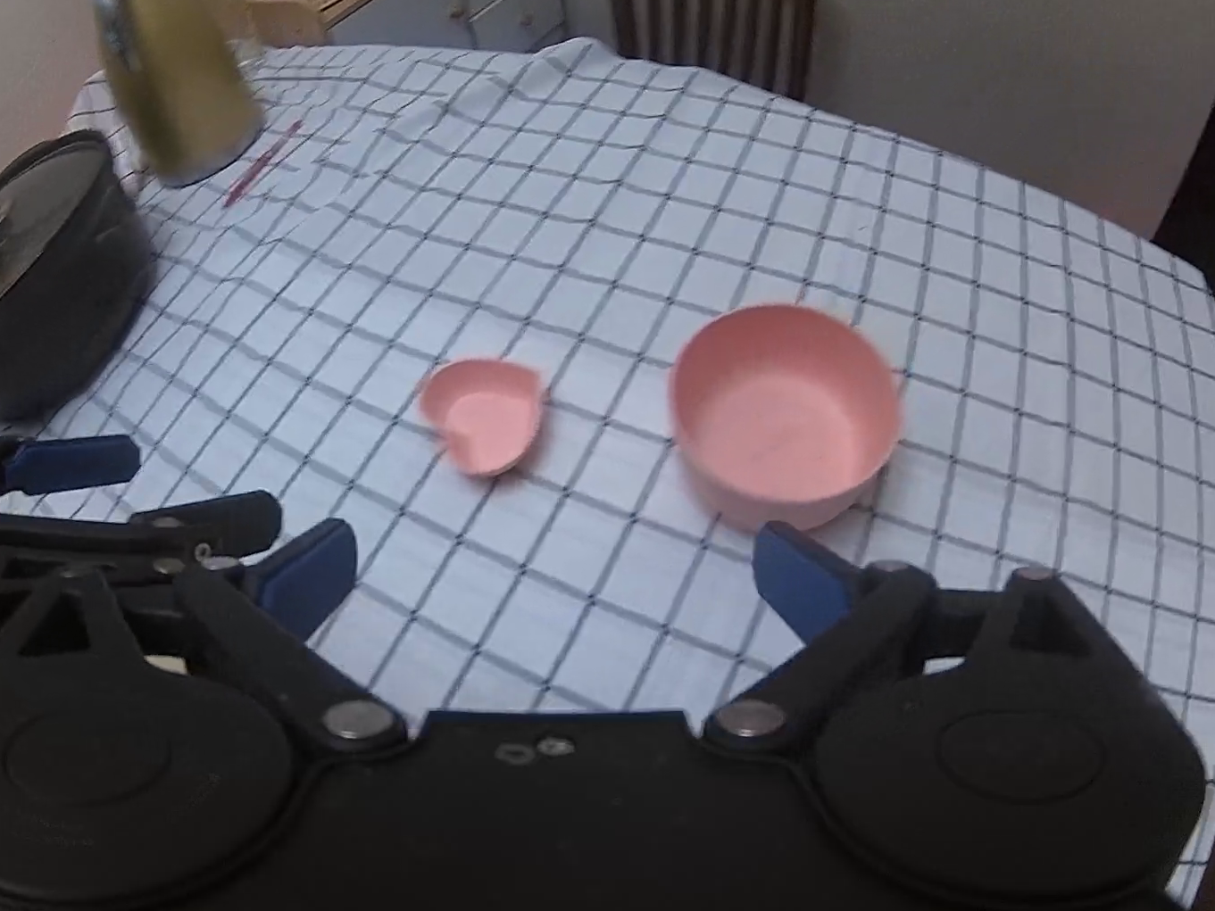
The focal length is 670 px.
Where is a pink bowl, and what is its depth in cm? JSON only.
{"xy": [485, 403], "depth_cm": 38.4}
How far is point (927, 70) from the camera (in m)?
0.969
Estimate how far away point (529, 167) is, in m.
0.520
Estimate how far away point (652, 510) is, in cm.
33.5
